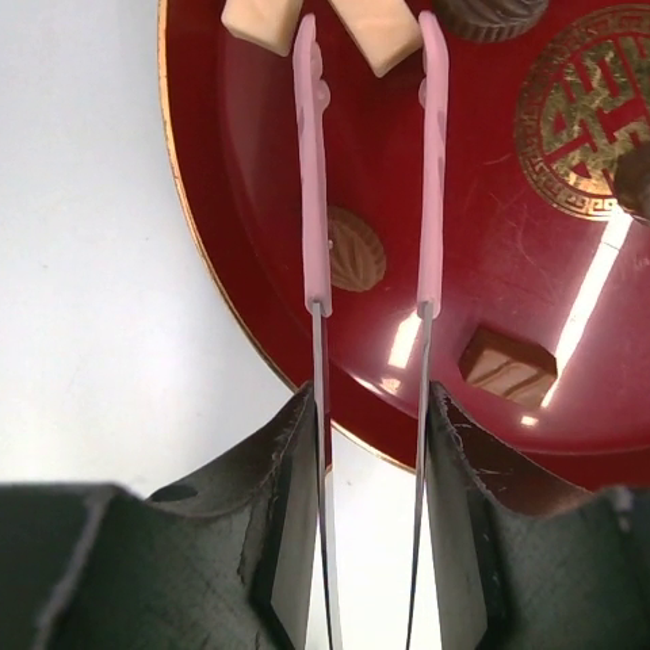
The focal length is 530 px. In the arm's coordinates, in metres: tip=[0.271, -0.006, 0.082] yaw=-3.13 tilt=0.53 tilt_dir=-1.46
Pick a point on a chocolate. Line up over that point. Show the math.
Chocolate: pixel (512, 369)
Going straight down, the gripper lands at: (385, 314)
Offset right in the picture ≈ 0.050 m
Offset up in the picture ≈ -0.017 m
Picture right, in the arm's axes = (cos(yaw), sin(yaw)) = (cos(-3.13), sin(-3.13)) = (-1.000, -0.012)
Picture up, in the arm's axes = (-sin(yaw), cos(yaw)) = (0.012, -1.000)
Move = offset right · picture right + offset up · picture up = 0.050 · (-1.000, -0.012) + (-0.017) · (0.012, -1.000) = (-0.050, 0.016) m
Goal = tip + move = (0.271, -0.006) + (-0.050, 0.016) = (0.221, 0.010) m
Distance to move = √((-0.050)² + 0.016²) = 0.052 m
Lined up to begin with (within 0.02 m)? 0.052 ≥ 0.02, so no
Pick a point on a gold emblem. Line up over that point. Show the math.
Gold emblem: pixel (629, 75)
Going straight down, the gripper lands at: (385, 314)
Offset right in the picture ≈ 0.083 m
Offset up in the picture ≈ 0.087 m
Picture right, in the arm's axes = (cos(yaw), sin(yaw)) = (cos(-3.13), sin(-3.13)) = (-1.000, -0.012)
Picture up, in the arm's axes = (-sin(yaw), cos(yaw)) = (0.012, -1.000)
Move = offset right · picture right + offset up · picture up = 0.083 · (-1.000, -0.012) + 0.087 · (0.012, -1.000) = (-0.082, -0.088) m
Goal = tip + move = (0.271, -0.006) + (-0.082, -0.088) = (0.189, -0.094) m
Distance to move = √((-0.082)² + (-0.088)²) = 0.120 m
Lined up to begin with (within 0.02 m)? 0.120 ≥ 0.02, so no
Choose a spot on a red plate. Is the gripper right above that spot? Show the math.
Red plate: pixel (547, 271)
Going straight down, the gripper lands at: (385, 314)
Offset right in the picture ≈ 0.063 m
Offset up in the picture ≈ 0.018 m
Picture right, in the arm's axes = (cos(yaw), sin(yaw)) = (cos(-3.13), sin(-3.13)) = (-1.000, -0.012)
Picture up, in the arm's axes = (-sin(yaw), cos(yaw)) = (0.012, -1.000)
Move = offset right · picture right + offset up · picture up = 0.063 · (-1.000, -0.012) + 0.018 · (0.012, -1.000) = (-0.063, -0.019) m
Goal = tip + move = (0.271, -0.006) + (-0.063, -0.019) = (0.208, -0.025) m
Distance to move = √((-0.063)² + (-0.019)²) = 0.066 m
Lined up (within 0.02 m)? 0.066 ≥ 0.02, so no
